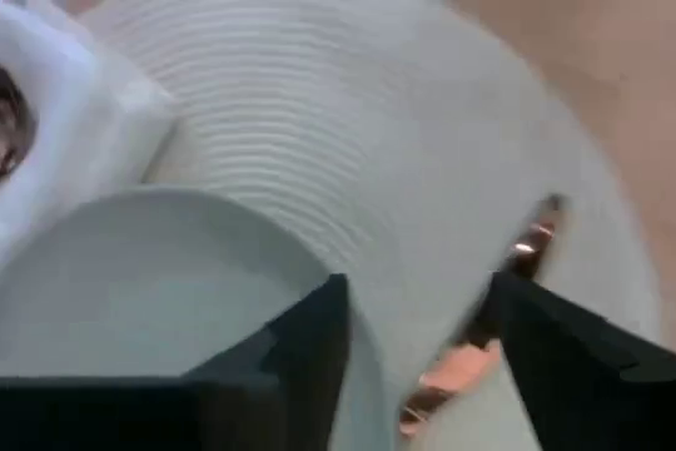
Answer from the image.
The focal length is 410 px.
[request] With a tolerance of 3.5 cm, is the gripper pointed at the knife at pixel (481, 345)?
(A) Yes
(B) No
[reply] B
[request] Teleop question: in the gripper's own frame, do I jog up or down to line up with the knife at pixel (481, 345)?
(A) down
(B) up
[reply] A
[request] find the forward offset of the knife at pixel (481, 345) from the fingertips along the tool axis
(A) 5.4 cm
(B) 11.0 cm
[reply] A
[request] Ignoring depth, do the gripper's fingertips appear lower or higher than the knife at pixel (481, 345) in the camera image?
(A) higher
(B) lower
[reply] A
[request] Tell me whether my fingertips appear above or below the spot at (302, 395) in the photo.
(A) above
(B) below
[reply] A
